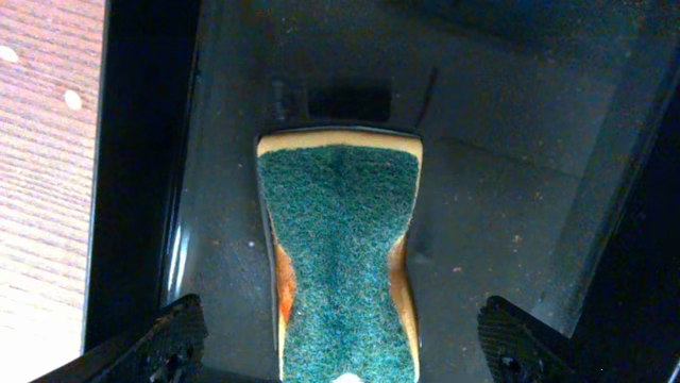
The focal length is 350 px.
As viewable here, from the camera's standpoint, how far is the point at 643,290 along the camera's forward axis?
0.403 feet

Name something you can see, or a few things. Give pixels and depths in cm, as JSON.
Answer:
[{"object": "green-topped sponge", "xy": [340, 255], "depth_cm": 11.3}]

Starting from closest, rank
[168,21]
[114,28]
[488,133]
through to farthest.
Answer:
[114,28]
[168,21]
[488,133]

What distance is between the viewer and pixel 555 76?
0.129 meters

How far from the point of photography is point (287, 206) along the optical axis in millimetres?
111

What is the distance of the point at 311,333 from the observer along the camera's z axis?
0.379 ft

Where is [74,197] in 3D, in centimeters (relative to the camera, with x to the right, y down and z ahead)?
(-11.2, 0.2, 14.3)

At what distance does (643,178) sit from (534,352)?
4.21 inches

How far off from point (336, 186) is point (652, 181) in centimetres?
12.1

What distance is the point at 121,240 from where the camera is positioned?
0.371 ft

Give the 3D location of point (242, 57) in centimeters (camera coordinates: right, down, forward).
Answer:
(-3.7, -5.0, 12.9)

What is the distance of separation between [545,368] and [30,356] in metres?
0.210

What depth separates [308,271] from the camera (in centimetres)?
11.4

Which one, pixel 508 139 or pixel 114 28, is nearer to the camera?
pixel 114 28

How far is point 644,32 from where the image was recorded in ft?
0.413

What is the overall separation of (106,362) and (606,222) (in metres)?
0.171

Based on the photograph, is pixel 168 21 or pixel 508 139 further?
pixel 508 139

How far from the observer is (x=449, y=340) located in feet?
0.507
